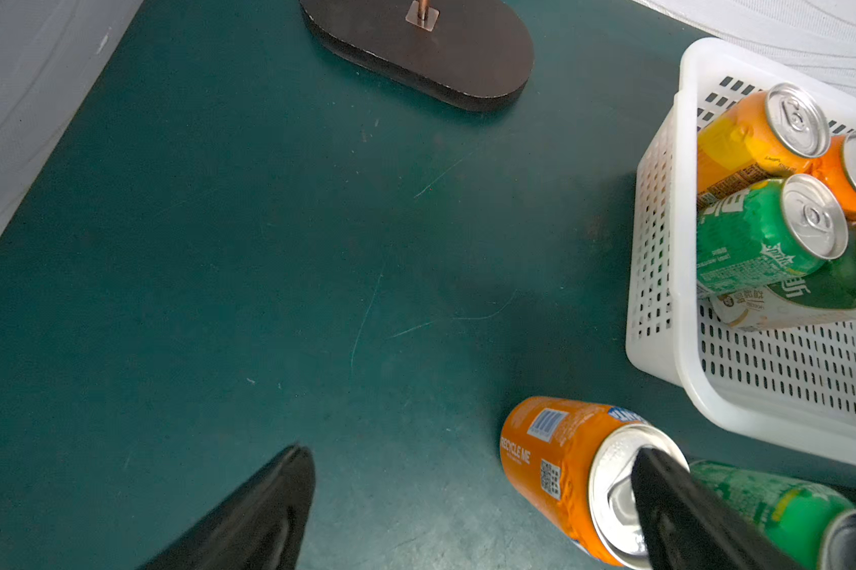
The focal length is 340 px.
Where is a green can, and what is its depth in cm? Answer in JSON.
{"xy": [775, 230], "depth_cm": 21.0}
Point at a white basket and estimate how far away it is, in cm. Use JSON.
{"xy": [849, 393], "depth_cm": 32.5}
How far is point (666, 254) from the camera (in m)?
0.243
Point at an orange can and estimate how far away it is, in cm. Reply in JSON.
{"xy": [568, 443], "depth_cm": 16.3}
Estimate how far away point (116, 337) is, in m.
0.215
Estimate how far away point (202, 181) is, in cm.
24.9
